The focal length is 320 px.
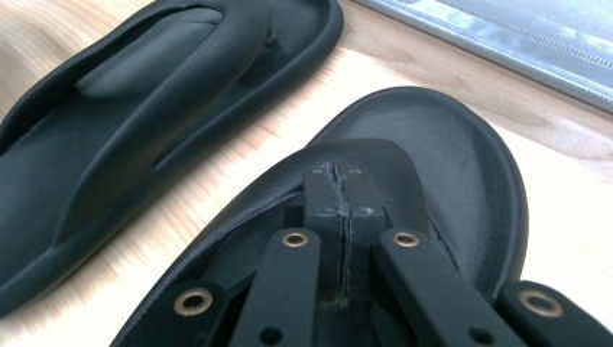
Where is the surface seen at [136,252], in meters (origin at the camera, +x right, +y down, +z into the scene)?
(-0.093, 0.044, 0.172)

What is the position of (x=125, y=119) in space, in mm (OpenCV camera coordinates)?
(-83, -25, 143)

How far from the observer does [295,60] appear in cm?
19.0

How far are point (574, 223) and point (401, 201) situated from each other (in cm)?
8.6

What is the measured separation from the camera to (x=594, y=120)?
169 mm

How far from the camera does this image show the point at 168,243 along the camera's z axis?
172mm

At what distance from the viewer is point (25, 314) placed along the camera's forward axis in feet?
0.54

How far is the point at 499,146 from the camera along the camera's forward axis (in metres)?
0.16

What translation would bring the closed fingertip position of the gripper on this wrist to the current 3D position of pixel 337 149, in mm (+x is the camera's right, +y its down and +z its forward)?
(8, -19, 51)

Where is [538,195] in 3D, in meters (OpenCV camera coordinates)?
(0.116, 0.011, 0.156)

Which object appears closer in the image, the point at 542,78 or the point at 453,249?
the point at 453,249

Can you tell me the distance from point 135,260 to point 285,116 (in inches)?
4.69

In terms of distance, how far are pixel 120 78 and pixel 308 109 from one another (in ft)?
0.38

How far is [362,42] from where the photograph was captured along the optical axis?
0.22m

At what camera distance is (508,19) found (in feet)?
0.66

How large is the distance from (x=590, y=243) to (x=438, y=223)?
69mm

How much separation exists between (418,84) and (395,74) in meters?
0.02

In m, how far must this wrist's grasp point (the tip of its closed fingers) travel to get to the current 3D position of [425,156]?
0.08

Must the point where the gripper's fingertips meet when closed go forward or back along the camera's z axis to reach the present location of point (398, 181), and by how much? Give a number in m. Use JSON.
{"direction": "forward", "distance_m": 0.039}

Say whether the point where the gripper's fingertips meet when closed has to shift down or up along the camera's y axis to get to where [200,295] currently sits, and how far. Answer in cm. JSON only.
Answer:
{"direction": "down", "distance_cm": 1.6}

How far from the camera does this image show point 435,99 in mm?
177

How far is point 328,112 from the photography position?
0.640 feet

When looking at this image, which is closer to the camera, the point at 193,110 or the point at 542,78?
the point at 193,110

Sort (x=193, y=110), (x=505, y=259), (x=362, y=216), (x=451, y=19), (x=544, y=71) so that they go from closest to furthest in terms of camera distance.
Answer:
(x=362, y=216) < (x=505, y=259) < (x=193, y=110) < (x=544, y=71) < (x=451, y=19)

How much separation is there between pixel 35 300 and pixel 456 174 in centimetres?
22.1

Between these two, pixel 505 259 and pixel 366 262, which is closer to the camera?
pixel 366 262

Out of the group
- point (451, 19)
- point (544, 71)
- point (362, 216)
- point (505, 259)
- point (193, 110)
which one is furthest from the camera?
point (451, 19)
